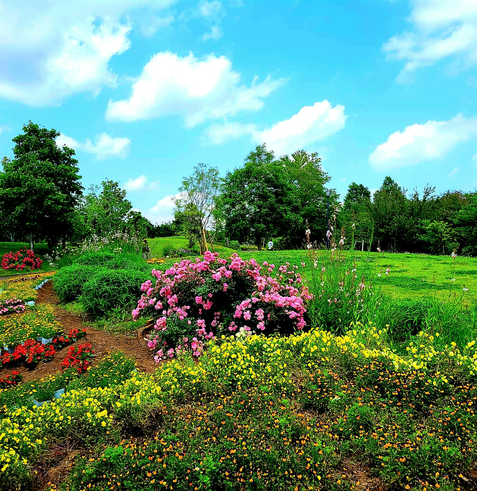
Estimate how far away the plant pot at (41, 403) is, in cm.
371.9
